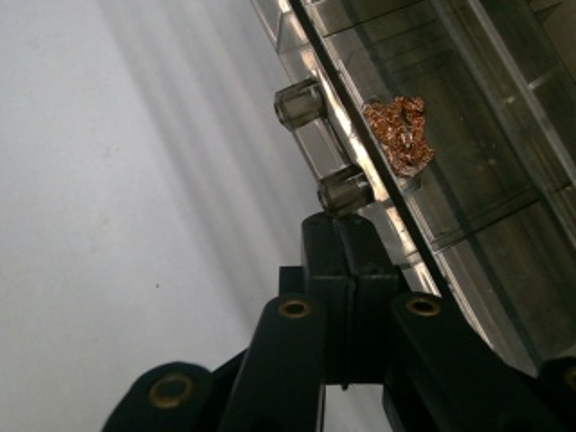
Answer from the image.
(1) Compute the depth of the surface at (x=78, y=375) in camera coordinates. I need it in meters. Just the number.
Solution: 0.16
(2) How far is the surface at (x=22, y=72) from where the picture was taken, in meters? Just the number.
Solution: 0.18
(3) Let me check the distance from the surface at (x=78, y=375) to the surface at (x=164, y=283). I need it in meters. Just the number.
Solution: 0.05
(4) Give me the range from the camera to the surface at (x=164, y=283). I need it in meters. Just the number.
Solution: 0.17
